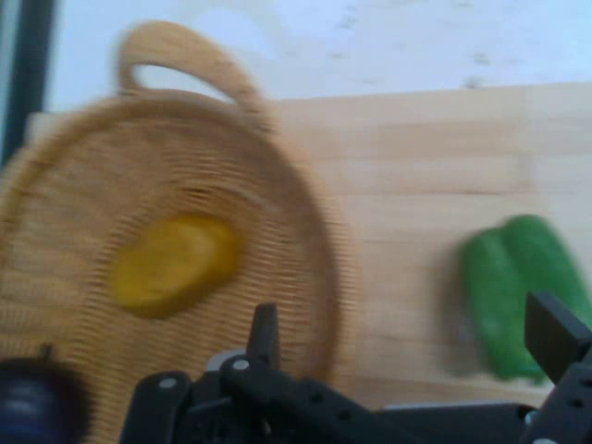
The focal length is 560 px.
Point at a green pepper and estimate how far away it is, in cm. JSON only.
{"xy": [518, 297], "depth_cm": 28.6}
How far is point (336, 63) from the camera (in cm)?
40.6
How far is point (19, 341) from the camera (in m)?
0.41
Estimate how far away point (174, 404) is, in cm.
11.2
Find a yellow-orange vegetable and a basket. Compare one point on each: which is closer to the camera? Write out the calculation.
Yellow-orange vegetable: at (175, 263), depth ≈ 34.8 cm
Basket: at (83, 184), depth ≈ 40.6 cm
Compare the depths: 34.8 < 40.6
Answer: yellow-orange vegetable
